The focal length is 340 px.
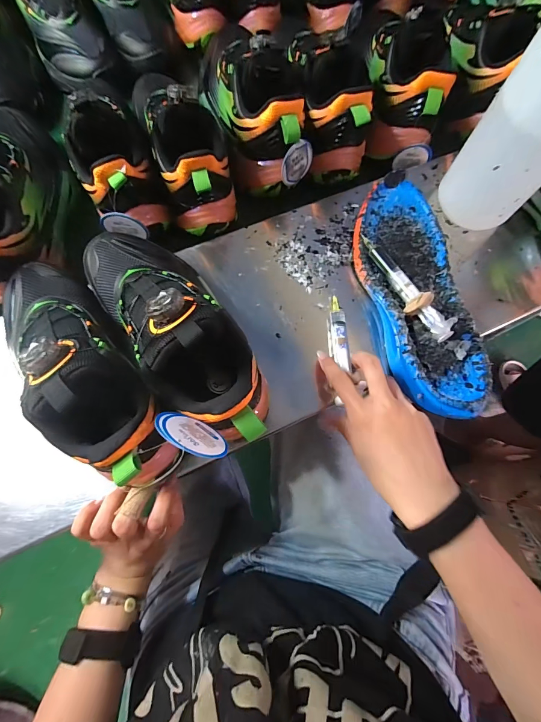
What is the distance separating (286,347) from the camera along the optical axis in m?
0.382

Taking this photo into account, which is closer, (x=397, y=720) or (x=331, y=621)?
(x=397, y=720)

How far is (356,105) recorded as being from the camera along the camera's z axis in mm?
360

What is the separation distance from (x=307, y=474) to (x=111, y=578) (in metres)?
0.238

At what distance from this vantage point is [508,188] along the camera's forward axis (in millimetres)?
354

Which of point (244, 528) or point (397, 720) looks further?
point (244, 528)

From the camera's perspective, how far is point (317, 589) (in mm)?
350

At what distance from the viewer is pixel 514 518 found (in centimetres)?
61.9

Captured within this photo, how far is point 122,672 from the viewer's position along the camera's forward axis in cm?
31.7

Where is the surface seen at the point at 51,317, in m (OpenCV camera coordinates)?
(-0.185, -0.037, 0.285)

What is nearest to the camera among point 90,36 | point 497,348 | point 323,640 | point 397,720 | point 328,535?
point 397,720

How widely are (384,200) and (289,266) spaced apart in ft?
0.442

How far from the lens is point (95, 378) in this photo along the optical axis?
0.786 feet

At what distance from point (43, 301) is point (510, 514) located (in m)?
0.799

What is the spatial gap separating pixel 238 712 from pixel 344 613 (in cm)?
17.4

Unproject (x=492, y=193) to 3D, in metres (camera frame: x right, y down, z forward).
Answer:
(0.241, -0.181, 0.367)

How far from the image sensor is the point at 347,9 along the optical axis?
1.595 ft

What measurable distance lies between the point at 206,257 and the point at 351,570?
1.284 ft

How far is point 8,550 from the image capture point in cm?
30.8

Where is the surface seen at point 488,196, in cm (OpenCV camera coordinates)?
(23.9, -18.1, 37.1)

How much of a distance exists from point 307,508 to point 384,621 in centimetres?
13.0

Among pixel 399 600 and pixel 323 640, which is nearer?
pixel 323 640

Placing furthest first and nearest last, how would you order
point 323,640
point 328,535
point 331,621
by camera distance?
1. point 328,535
2. point 331,621
3. point 323,640
